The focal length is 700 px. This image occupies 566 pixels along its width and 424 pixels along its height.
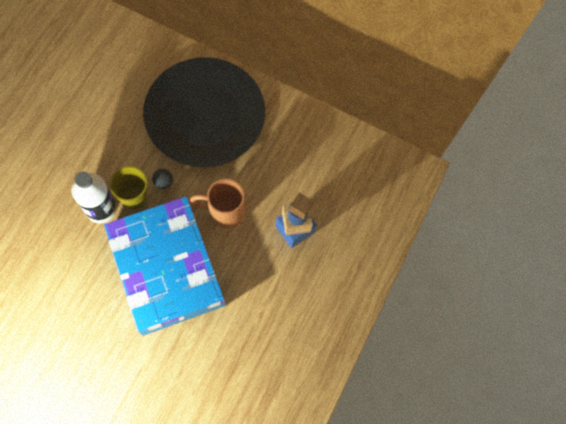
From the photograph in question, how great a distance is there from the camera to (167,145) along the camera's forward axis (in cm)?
148.4

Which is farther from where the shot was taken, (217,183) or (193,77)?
(193,77)

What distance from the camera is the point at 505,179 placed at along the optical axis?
2529 mm

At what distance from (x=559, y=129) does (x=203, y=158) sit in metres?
1.647

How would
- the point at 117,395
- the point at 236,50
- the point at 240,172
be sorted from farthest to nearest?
1. the point at 236,50
2. the point at 240,172
3. the point at 117,395

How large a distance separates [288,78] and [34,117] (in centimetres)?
82.3

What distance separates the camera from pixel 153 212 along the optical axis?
1.385m

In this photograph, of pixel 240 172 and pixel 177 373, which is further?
pixel 240 172

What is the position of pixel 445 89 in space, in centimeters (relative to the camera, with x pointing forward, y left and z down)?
(175.4, -40.5, -30.5)

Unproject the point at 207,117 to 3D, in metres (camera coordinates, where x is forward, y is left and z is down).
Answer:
(1.521, 0.163, -0.205)

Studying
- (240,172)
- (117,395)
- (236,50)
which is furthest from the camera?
(236,50)

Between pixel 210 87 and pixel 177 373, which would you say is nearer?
pixel 177 373

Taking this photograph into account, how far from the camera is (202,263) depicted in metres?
1.357

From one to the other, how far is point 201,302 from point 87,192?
296mm

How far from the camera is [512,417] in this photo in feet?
7.442

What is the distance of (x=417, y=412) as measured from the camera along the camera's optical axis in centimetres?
226.0

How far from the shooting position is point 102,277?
4.606 feet

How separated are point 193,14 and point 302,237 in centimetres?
92.1

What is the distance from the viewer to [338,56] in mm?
1853

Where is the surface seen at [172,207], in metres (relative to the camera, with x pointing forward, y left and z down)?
(1.390, 0.219, -0.010)

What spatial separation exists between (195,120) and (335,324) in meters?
0.526

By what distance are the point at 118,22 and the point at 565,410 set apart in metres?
1.815

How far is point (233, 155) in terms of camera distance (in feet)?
4.856
